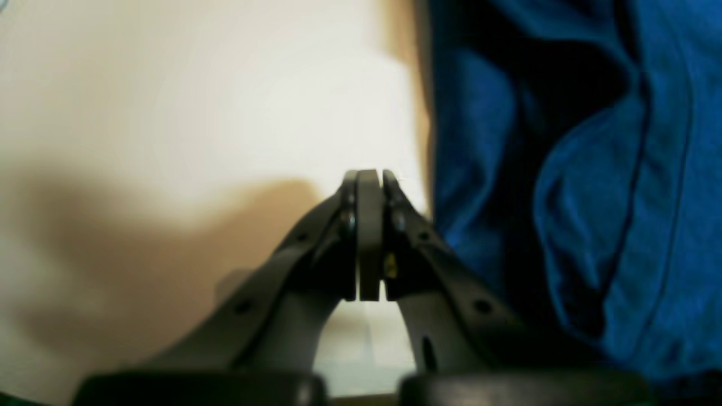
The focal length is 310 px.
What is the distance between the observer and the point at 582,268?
0.145 m

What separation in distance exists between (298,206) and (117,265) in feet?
0.336

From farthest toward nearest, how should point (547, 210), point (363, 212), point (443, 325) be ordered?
point (547, 210) > point (363, 212) > point (443, 325)

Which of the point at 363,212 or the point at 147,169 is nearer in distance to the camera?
the point at 363,212

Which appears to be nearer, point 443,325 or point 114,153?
point 443,325

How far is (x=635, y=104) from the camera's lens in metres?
0.139

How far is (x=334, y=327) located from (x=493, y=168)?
111mm

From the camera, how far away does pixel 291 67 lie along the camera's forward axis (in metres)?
0.147

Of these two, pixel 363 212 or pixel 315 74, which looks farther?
pixel 315 74

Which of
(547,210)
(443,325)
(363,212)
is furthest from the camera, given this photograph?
(547,210)

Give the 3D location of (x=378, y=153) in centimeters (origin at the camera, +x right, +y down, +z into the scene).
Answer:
(0.6, -2.6, 14.9)

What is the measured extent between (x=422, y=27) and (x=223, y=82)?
99mm

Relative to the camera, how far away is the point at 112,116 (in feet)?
0.504

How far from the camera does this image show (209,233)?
155mm

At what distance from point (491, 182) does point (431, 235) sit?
0.071 meters

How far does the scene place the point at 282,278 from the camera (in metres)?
0.070

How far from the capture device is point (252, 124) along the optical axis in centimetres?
15.0

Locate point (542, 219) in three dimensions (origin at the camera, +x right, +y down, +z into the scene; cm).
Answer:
(8.3, 0.6, 14.3)

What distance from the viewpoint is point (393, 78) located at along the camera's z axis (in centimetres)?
14.7

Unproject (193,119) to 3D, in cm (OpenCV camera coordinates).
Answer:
(-8.6, -4.3, 15.2)

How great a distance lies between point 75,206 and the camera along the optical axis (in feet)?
0.520

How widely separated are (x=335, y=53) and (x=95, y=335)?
19.7 cm

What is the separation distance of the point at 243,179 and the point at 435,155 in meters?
0.095
